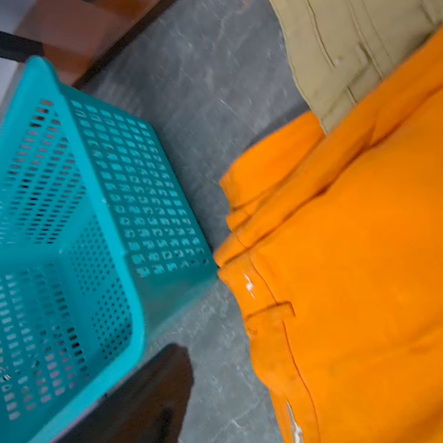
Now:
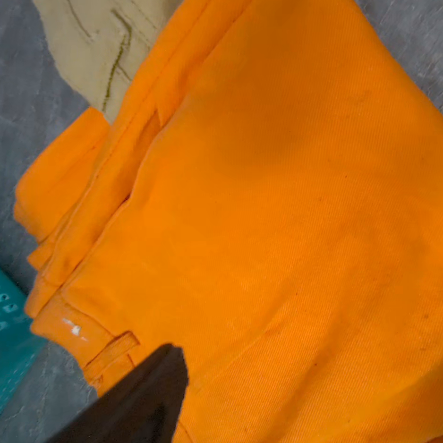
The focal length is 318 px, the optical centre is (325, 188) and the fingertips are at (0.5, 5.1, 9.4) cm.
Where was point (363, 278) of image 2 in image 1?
out of view
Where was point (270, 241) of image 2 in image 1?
[439, 268]
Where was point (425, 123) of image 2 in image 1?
out of view
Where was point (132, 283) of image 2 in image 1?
[303, 263]
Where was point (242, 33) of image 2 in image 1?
out of view
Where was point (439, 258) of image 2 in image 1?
out of view
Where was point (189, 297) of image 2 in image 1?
[348, 292]
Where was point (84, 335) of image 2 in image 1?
[254, 292]
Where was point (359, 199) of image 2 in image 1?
out of view
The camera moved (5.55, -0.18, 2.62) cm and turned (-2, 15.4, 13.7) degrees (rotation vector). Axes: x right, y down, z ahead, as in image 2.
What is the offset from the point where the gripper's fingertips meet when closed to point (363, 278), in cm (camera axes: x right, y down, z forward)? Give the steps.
In image 1: out of view, so can't triangulate
Depth by eye ≈ 17.5 cm
Right of the camera ≈ 2.1 cm
Down from the camera ≈ 4.6 cm
Offset = (right, down, depth) − fingertips = (2.1, 4.6, 17.5) − (0.5, 5.1, 9.4) = (1.6, -0.5, 8.1) cm
Is that point where the fingertips would close? no
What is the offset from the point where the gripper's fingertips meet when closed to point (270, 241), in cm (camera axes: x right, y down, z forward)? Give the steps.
In image 1: (439, 268)
Lens distortion: small
Corrected for the turn = (439, 268) rotated by (2, -15.4, -13.7) degrees = (362, 234)
Disparity in x = 362 − 270 = 92 px
Pixels from centre = 362 − 325 = 37 px
Depth = (focal length × move right − pixels from centre × move ahead) / disparity = (318 × 5.55 − 37 × 2.62) / 92 = (1764.9 − 96.94) / 92 = 1667.96 / 92 = 18.1 cm
Right of the camera ≈ -3.1 cm
Down from the camera ≈ 2.8 cm
Offset = (right, down, depth) − fingertips = (-3.1, 2.8, 18.1) − (0.5, 5.1, 9.4) = (-3.6, -2.3, 8.7) cm
Is that point where the fingertips would close? no
